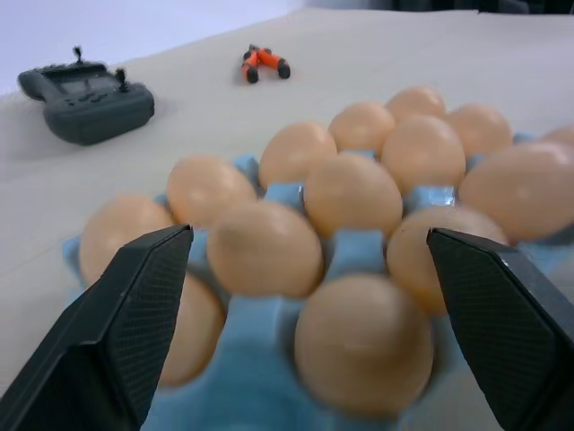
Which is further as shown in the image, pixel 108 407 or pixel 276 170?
pixel 276 170

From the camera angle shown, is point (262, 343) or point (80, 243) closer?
point (262, 343)

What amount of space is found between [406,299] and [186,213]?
0.10 metres

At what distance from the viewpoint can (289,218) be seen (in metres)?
0.12

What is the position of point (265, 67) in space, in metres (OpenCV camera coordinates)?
(-0.028, -0.194, 0.459)

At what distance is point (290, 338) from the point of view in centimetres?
10.3

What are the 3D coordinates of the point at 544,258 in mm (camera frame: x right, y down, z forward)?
(93, 15, 126)

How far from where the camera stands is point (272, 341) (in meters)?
0.10

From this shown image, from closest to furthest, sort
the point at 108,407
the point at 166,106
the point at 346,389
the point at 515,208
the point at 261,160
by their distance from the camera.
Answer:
1. the point at 108,407
2. the point at 346,389
3. the point at 515,208
4. the point at 261,160
5. the point at 166,106

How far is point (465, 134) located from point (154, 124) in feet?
0.93

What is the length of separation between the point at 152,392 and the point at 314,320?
0.147 ft

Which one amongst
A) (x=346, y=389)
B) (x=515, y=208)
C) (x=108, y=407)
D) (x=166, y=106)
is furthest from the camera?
(x=166, y=106)

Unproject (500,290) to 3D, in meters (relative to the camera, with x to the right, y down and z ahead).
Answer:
(0.042, 0.015, 0.069)

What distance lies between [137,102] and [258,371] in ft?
0.99

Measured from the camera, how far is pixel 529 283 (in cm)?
6.5

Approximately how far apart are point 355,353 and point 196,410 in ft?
0.15

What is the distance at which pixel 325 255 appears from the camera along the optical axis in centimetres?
13.2

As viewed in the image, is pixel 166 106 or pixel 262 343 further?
pixel 166 106

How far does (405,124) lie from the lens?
0.558ft

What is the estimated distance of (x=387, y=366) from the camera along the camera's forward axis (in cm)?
8.7

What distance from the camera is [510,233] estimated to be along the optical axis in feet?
0.43

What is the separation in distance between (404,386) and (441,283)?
0.03 m

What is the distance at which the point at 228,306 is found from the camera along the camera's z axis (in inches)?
4.61
